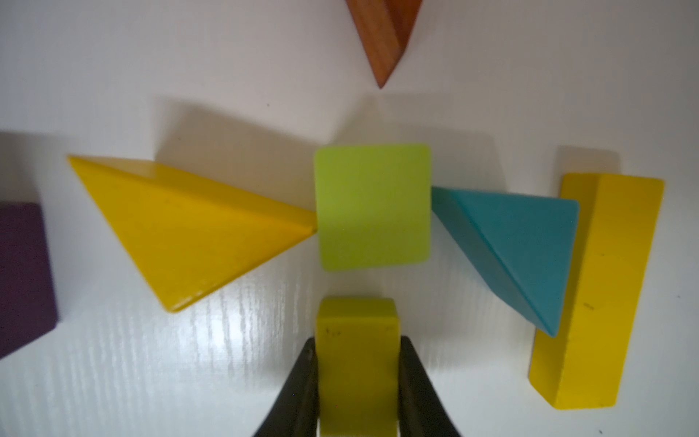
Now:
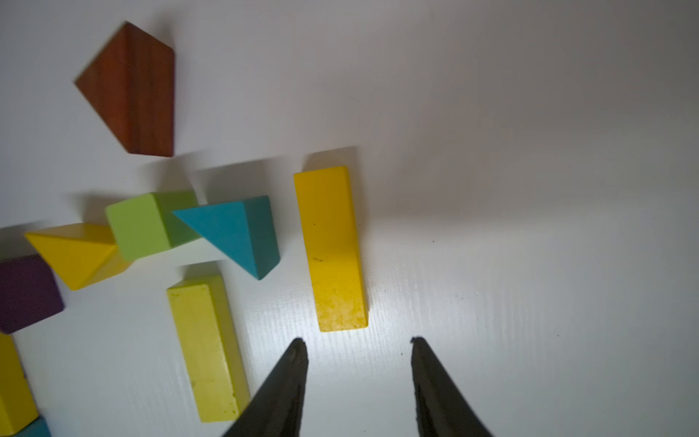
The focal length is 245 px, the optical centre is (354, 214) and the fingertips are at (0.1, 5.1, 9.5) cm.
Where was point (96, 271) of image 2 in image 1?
[238, 274]
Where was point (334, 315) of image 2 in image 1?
[580, 387]
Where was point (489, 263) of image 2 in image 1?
out of view
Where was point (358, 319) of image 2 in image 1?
[608, 395]
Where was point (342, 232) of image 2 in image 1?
[631, 274]
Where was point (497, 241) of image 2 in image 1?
out of view
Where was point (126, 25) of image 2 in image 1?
out of view
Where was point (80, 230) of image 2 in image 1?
[166, 177]
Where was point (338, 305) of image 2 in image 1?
[590, 374]
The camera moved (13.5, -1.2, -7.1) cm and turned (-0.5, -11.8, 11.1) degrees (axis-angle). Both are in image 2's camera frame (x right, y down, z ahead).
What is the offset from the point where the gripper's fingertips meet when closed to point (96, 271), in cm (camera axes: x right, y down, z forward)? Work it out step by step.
Match in image 1: (238, 274)
Lens distortion: small
With the camera's turn undone = (238, 274) rotated by (0.5, 11.8, -11.1) degrees = (307, 283)
Disparity in x = 307 - 96 = 211 px
Pixels from centre = 307 - 354 = -47 px
Depth = (focal length * move right - pixels from centre * move ahead) / disparity = (245 * 13.5 - (-47) * (-7.1)) / 211 = (3307.5 - 333.7) / 211 = 2973.8 / 211 = 14.1 cm
Right of the camera: about -14.9 cm
Down from the camera: about 3.1 cm
From the fingertips = (right, down, depth) - fingertips = (-14.9, 3.1, 14.1) - (0.1, 5.1, 9.5) = (-15.0, -2.0, 4.6) cm
Between the fingers? no
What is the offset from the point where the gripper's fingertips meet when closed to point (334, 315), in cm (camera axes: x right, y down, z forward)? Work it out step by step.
Match in image 1: (580, 387)
Lens distortion: small
With the camera's turn undone = (580, 387) rotated by (0.5, 11.8, -11.1) degrees = (737, 367)
Disparity in x = 737 - 334 = 403 px
Pixels from centre = 737 - 354 = 383 px
Depth = (focal length * move right - pixels from centre * move ahead) / disparity = (245 * 13.5 - 383 * (-7.1)) / 403 = (3307.5 - (-2719.3)) / 403 = 6026.8 / 403 = 15.0 cm
Right of the camera: about -1.3 cm
Down from the camera: about 5.8 cm
From the fingertips = (right, down, depth) - fingertips = (-1.3, 5.8, 15.0) - (0.1, 5.1, 9.5) = (-1.4, 0.7, 5.5) cm
Between the fingers? no
